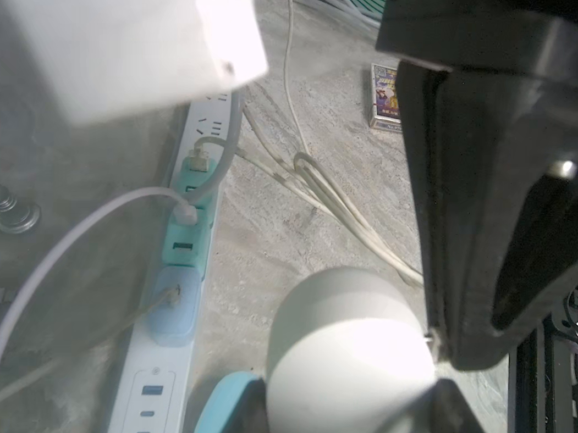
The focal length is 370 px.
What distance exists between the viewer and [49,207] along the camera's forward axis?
35.4cm

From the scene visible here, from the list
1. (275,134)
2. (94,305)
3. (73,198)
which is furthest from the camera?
(275,134)

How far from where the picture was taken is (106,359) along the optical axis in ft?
1.025

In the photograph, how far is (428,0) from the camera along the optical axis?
0.083m

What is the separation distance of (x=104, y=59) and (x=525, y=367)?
0.418 m

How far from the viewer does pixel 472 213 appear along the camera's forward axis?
0.242ft

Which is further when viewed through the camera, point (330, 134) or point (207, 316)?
point (330, 134)

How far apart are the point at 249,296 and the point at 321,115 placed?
21.3 cm

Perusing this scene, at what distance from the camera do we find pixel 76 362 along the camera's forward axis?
310mm

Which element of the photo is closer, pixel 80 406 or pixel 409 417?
pixel 409 417

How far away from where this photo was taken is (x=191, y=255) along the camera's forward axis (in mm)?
271

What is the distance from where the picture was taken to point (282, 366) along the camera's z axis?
0.274 feet

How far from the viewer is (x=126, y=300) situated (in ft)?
1.082

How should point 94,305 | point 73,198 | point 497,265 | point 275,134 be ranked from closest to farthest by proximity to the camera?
point 497,265, point 94,305, point 73,198, point 275,134

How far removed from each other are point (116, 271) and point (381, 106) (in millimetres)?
316

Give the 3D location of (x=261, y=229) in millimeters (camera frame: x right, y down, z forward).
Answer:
(-24, 11, 368)

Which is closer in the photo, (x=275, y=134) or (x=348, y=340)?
(x=348, y=340)

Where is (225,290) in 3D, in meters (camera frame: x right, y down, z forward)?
(-0.052, 0.059, 0.341)

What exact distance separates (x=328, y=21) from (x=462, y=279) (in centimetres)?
50.0

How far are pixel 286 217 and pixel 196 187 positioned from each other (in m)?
0.111

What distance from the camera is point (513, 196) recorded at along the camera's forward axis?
2.66 inches

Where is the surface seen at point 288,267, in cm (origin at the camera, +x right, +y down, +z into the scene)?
(0.2, 4.3, 35.6)

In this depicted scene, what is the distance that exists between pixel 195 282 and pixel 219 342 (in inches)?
3.13
